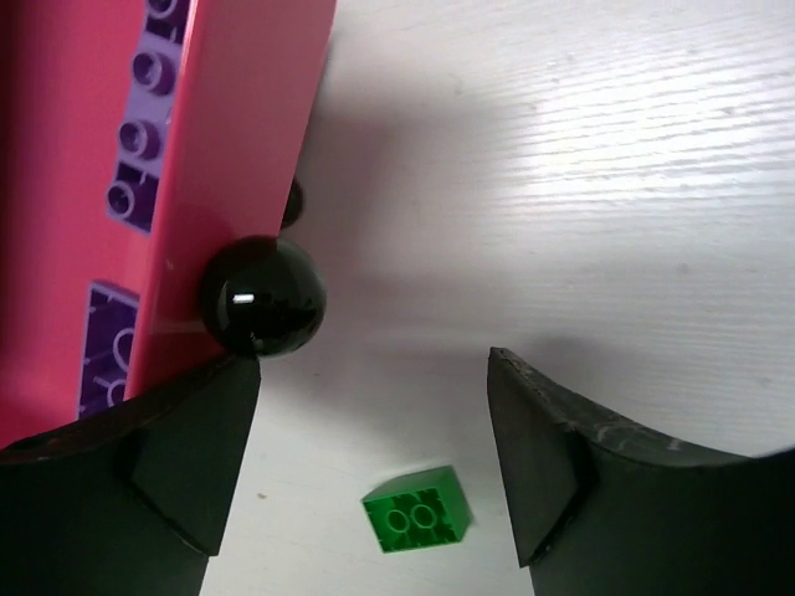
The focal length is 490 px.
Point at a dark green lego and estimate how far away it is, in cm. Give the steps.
Position in the image: (417, 509)
Edges: (370, 521), (465, 501)
Size in pixels = √((465 - 370)² + (521 - 501)²) = 97 px
Actual size ≈ 5.2 cm
Distance from the camera = focal length · actual size / size in pixels = 490 · 5.2 / 97 = 26.3 cm
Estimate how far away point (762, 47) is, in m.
0.18
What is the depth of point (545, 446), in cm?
9.3
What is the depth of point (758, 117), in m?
0.18
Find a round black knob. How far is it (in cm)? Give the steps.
Position in the image: (261, 288)
Edges: (199, 296), (324, 296)
Size in pixels = 324 - 199 = 125 px
Actual size ≈ 3.4 cm
Distance from the camera = focal length · actual size / size in pixels = 490 · 3.4 / 125 = 13.3 cm
